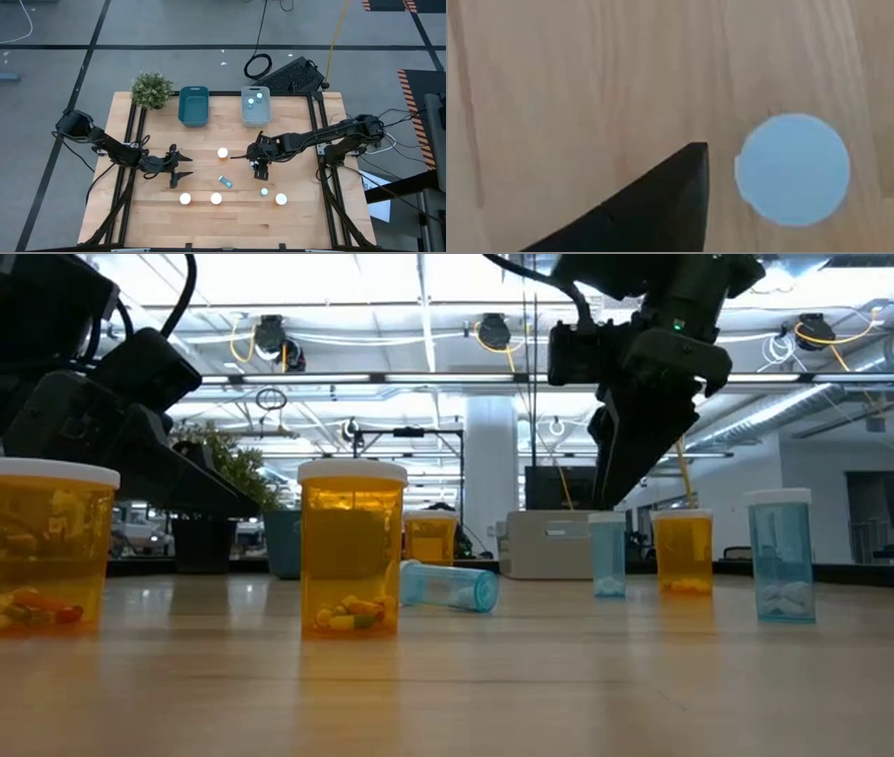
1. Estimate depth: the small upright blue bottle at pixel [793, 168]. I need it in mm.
roughly 115 millimetres
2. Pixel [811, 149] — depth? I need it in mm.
roughly 115 millimetres
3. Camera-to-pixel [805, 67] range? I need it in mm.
roughly 170 millimetres
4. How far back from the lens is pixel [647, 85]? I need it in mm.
roughly 180 millimetres
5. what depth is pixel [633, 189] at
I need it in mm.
roughly 84 millimetres
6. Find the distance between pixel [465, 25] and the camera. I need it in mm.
roughly 191 millimetres
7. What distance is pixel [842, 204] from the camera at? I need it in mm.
roughly 171 millimetres
